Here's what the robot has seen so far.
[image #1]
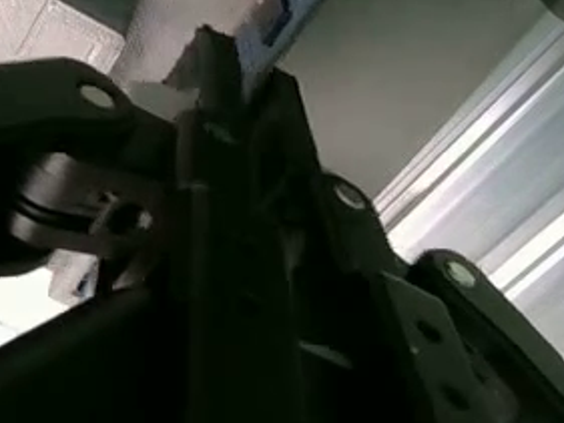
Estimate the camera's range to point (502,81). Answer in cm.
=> 18.6 centimeters or so.
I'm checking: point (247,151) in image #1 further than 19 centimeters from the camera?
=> No
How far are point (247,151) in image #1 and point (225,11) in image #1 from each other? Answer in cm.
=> It's about 5.9 centimeters.
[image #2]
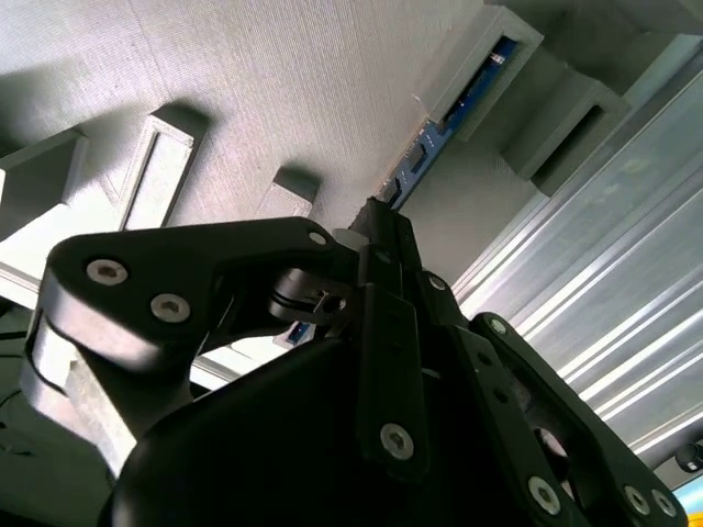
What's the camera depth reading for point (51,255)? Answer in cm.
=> Maybe 7.4 centimeters.
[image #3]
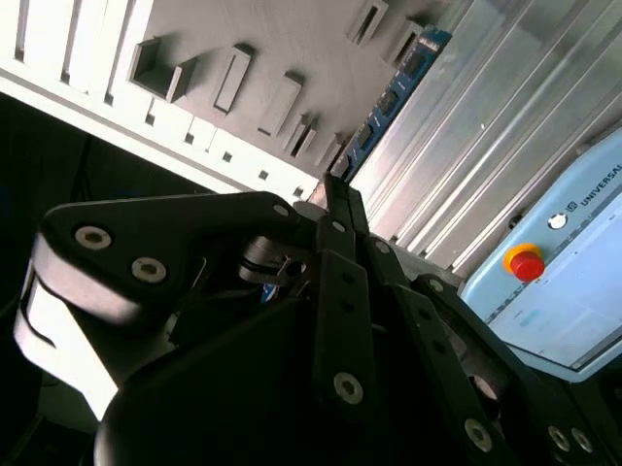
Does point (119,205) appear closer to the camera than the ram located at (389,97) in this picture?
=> Yes
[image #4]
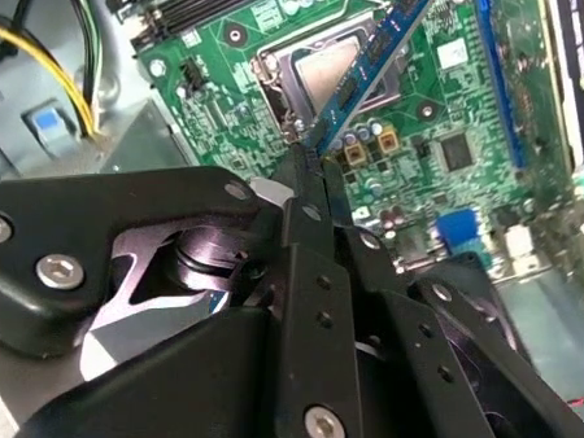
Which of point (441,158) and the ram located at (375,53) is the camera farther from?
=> The more distant is point (441,158).
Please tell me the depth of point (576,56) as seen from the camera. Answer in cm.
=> The camera is 18.7 centimeters from point (576,56).
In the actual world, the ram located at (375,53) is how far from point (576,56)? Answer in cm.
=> About 7.5 centimeters apart.
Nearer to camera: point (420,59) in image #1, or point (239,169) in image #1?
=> Point (239,169) in image #1 is closest.
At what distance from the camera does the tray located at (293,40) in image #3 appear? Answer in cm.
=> Close to 31.7 centimeters.
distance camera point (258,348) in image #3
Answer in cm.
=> Point (258,348) in image #3 sits about 7.4 centimeters away.
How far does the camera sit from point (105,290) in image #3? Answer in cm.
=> Roughly 6.8 centimeters.
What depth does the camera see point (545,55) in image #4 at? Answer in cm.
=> It's roughly 18.7 centimeters from the lens.
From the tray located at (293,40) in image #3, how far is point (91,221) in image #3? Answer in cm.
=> Around 28.7 centimeters, point to point.
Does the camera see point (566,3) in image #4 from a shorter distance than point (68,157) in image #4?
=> Yes
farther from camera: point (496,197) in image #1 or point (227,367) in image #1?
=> I'd go with point (496,197) in image #1.
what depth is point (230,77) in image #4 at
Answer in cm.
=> The camera is 26.2 centimeters from point (230,77) in image #4.
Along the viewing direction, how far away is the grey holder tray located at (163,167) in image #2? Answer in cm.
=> Somewhere near 15.9 centimeters.
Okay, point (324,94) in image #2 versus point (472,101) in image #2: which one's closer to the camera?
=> Point (472,101) in image #2.
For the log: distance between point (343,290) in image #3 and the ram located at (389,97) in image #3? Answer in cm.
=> Estimated: 10.1 centimeters.
